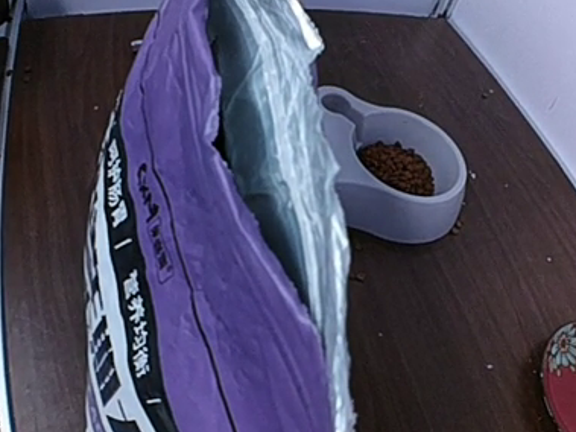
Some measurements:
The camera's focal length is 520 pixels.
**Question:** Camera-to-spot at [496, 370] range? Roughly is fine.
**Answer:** 45 cm.

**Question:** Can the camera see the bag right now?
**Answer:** Yes.

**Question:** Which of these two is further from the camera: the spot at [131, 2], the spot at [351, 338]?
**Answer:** The spot at [131, 2].

